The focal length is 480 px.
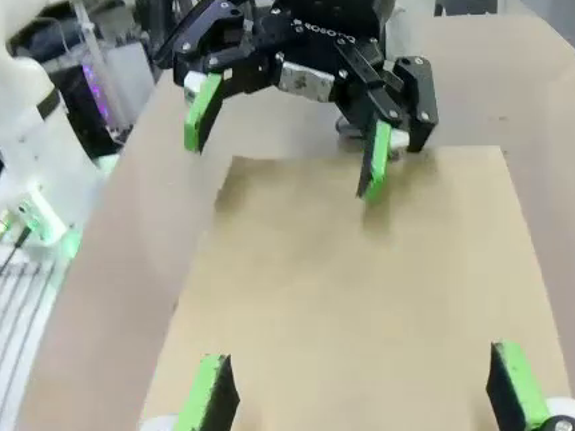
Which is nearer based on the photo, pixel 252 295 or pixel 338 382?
pixel 338 382

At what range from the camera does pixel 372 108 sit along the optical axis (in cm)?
25.7

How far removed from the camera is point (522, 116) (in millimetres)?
459

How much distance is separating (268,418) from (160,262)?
0.769 feet

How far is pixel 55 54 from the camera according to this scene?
2.15m

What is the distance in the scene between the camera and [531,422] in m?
0.09

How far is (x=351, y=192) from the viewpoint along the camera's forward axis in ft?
0.94

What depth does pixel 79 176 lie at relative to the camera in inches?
25.63

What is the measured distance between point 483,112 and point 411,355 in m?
0.36

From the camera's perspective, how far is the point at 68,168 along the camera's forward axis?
0.63m

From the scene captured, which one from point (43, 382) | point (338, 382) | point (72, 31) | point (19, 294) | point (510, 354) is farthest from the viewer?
point (72, 31)

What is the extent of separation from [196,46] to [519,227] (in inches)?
8.07

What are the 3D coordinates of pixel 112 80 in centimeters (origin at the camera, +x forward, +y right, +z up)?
(209.0, -82.3, 62.1)

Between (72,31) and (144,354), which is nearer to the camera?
(144,354)

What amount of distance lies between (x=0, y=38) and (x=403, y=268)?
510mm

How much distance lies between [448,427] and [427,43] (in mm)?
567

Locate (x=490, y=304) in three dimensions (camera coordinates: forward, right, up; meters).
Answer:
(0.211, 0.096, -0.043)

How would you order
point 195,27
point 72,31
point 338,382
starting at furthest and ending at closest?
point 72,31 → point 195,27 → point 338,382

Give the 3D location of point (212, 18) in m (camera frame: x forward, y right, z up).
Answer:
(0.272, -0.047, 0.118)

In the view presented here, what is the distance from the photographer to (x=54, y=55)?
2154 mm

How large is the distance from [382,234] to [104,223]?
302 millimetres

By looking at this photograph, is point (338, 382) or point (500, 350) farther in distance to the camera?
point (338, 382)

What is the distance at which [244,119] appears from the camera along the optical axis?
542mm
